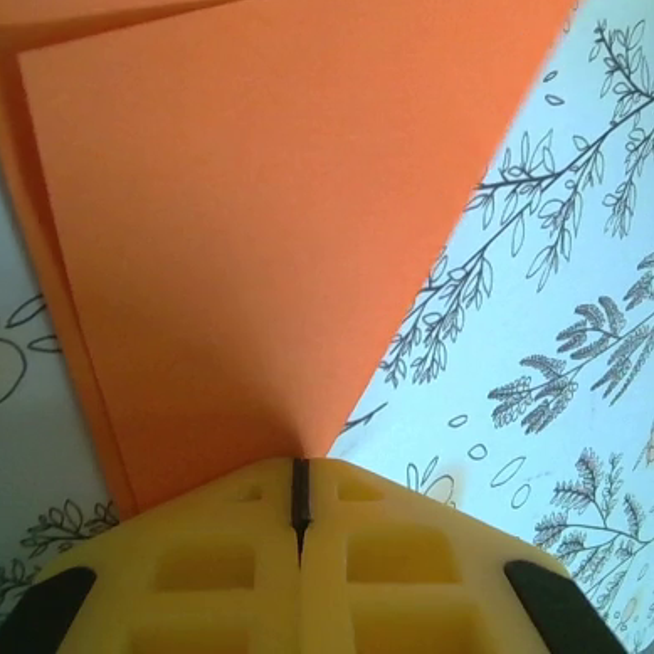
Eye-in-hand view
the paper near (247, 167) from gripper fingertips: 5cm.
